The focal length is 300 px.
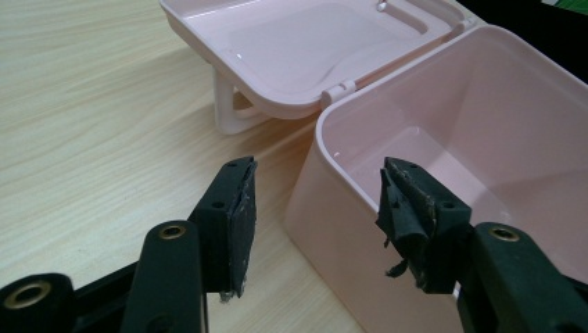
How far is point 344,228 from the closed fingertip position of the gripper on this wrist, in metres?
0.066

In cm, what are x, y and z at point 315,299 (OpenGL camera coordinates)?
(1.7, -10.2, -23.1)

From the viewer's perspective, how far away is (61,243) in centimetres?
21.6

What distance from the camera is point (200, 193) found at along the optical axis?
0.256 metres

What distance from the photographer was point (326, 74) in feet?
0.712

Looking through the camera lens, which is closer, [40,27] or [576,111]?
[576,111]

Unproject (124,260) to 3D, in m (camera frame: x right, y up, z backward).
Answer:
(-0.124, -0.068, -0.218)

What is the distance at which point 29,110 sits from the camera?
0.264 m

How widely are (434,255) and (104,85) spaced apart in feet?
1.069

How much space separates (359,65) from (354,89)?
5.8 centimetres

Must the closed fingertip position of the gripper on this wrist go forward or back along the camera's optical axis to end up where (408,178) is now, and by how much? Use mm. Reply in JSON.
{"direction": "back", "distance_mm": 23}

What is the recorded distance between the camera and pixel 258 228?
9.86 inches

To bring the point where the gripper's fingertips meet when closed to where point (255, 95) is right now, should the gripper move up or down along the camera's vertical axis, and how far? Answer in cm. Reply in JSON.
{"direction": "up", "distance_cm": 5.1}

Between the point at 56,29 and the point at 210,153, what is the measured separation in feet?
0.732

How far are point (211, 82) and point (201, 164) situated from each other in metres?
0.102

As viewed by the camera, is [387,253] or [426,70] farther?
[426,70]

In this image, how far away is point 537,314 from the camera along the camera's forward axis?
0.049 meters

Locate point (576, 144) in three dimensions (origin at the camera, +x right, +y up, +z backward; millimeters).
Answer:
(227, 17, -240)

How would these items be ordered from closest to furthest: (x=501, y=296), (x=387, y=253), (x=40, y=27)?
(x=501, y=296), (x=387, y=253), (x=40, y=27)

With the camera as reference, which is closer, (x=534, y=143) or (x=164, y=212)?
(x=164, y=212)

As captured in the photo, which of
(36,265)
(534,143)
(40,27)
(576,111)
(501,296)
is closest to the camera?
(501,296)

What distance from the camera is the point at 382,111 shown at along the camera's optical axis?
23.0cm

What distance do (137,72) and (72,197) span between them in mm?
143

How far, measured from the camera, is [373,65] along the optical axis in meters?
0.212

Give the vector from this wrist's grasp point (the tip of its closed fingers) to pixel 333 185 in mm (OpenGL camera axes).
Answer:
(10, -2, -40)

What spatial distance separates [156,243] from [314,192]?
117mm

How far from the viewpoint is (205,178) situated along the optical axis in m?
0.264
